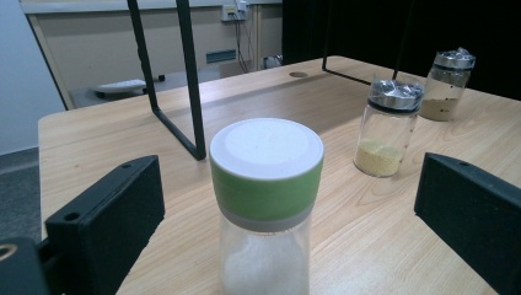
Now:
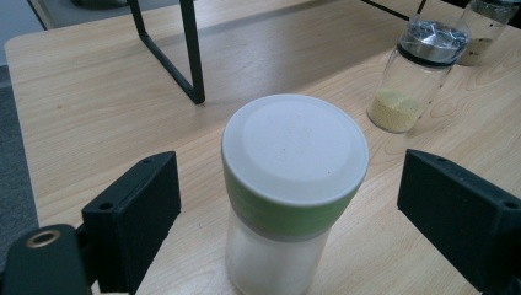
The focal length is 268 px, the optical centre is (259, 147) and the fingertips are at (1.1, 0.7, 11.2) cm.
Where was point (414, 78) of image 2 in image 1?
[387, 125]
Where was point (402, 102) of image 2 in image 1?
[382, 148]
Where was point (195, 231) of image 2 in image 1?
[192, 268]
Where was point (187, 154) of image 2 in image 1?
[187, 201]
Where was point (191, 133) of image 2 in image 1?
[191, 183]
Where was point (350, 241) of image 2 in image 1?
[344, 273]
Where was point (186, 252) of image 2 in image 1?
[182, 287]
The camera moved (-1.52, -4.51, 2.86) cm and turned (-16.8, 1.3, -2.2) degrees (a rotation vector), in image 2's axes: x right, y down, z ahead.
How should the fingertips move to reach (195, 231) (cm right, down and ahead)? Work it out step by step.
In image 1: (192, 268)
Lens distortion: small
Corrected for the turn = (192, 268) rotated by (16.8, -1.3, 2.2) degrees = (188, 180)
Parallax in y = 180 - 231 = -51 px
Pixels from centre = 180 - 147 = 33 px
Depth = (focal length · move down - pixels from centre · move ahead) / parallax = (268 · (-4.51) - 33 · 2.86) / (-51) = (-1208.68 - 94.38) / (-51) = -1303.06 / (-51) = 25.6 cm
Right of the camera = (x - centre x) · depth / focal length = (195 - 259) · 25.6 / 268 = -6.1 cm
Down from the camera = (y - centre y) · depth / focal length = (231 - 147) · 25.6 / 268 = 8.0 cm
From the fingertips = (right, down, depth) - fingertips = (-6.1, 8.0, 25.6) - (1.1, 0.7, 11.2) = (-7.2, 7.3, 14.4) cm
Between the fingers? no
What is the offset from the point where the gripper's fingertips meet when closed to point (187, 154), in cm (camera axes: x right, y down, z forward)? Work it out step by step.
In image 1: (187, 201)
Lens distortion: small
Corrected for the turn = (187, 201) rotated by (16.8, -1.3, 2.2) degrees = (181, 119)
Parallax in y = 119 - 154 = -35 px
Pixels from centre = 119 - 147 = -28 px
Depth = (focal length · move down - pixels from centre · move ahead) / parallax = (268 · (-4.51) - (-28) · 2.86) / (-35) = (-1208.68 - (-80.08)) / (-35) = -1128.6 / (-35) = 32.2 cm
Right of the camera = (x - centre x) · depth / focal length = (187 - 259) · 32.2 / 268 = -8.7 cm
Down from the camera = (y - centre y) · depth / focal length = (154 - 147) · 32.2 / 268 = 0.8 cm
From the fingertips = (right, down, depth) - fingertips = (-8.7, 0.8, 32.2) - (1.1, 0.7, 11.2) = (-9.8, 0.1, 21.0) cm
Between the fingers? no
